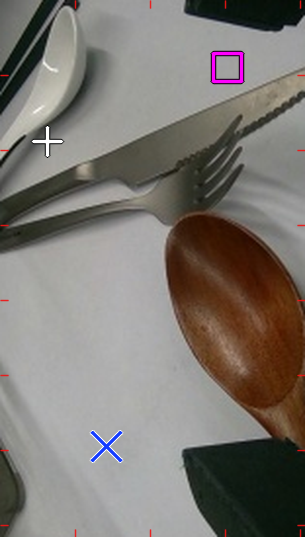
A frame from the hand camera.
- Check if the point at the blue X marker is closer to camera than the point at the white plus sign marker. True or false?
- true
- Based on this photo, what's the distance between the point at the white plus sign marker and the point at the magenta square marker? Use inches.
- About 4.6 inches.
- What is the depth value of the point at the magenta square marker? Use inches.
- 6.5 inches or so.
